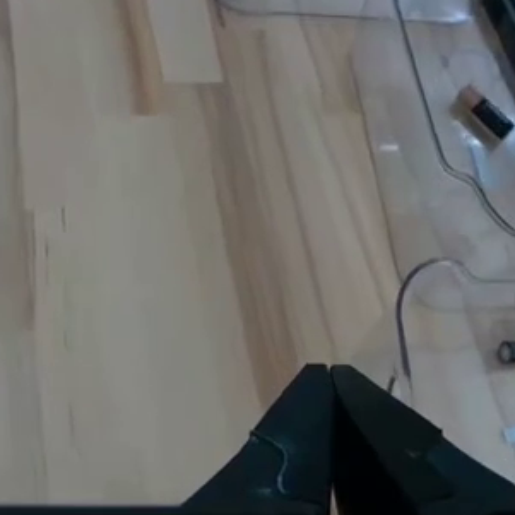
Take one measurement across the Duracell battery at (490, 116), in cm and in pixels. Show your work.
Actual size ≈ 5.1 cm
Edges: (463, 89), (508, 134)
Size in pixels = √((508 - 463)² + (134 - 89)²) = 64 px
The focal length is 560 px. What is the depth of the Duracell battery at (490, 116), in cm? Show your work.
Depth = focal length · actual size / size in pixels = 560 · 5.1 / 64 = 44.6 cm
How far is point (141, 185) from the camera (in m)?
0.34
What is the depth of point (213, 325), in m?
0.31
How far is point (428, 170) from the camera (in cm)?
39.5
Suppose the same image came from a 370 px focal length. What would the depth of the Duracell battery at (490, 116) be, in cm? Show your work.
Depth = focal length · actual size / size in pixels = 370 · 5.1 / 64 = 29.5 cm
